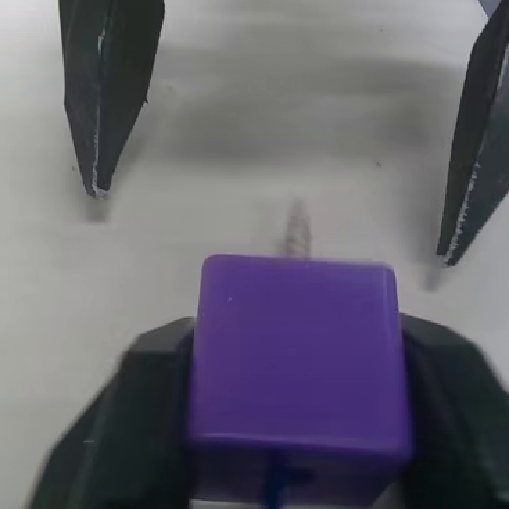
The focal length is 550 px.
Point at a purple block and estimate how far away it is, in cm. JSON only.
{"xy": [298, 359], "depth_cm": 7.5}
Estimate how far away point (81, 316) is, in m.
0.113
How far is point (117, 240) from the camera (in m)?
0.124
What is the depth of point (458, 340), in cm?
7.9
